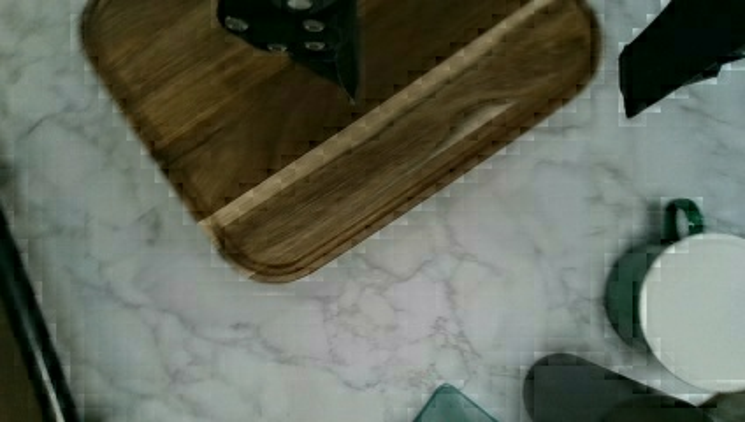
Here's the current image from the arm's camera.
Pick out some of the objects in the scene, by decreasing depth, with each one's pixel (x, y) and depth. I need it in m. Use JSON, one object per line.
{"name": "wooden cutting board", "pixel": [285, 174], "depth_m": 0.472}
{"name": "green mug", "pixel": [626, 278], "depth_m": 0.436}
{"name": "dark gray handle", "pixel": [28, 327], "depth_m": 0.397}

